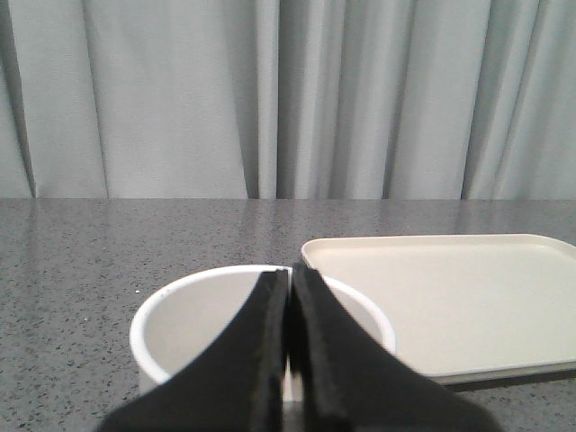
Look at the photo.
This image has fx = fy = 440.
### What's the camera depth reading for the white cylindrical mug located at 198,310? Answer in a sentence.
Along the camera's viewing axis, the white cylindrical mug located at 198,310 is 19.1 cm out.

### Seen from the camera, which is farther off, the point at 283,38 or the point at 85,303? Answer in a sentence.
Of the point at 283,38 and the point at 85,303, the one with the larger depth is the point at 283,38.

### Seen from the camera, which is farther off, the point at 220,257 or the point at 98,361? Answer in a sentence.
Of the point at 220,257 and the point at 98,361, the one with the larger depth is the point at 220,257.

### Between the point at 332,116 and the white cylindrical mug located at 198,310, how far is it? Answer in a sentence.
Taking depth into account, the white cylindrical mug located at 198,310 and the point at 332,116 are 52.2 cm apart.

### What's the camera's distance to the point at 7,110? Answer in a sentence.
The depth of the point at 7,110 is 54.5 cm.

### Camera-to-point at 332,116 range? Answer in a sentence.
From the viewpoint of this photo, the point at 332,116 is 67.3 cm away.

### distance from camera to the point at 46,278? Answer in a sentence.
The point at 46,278 is at a depth of 37.0 cm.

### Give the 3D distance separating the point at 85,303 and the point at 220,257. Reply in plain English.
Straight-line distance, the point at 85,303 to the point at 220,257: 13.2 cm.

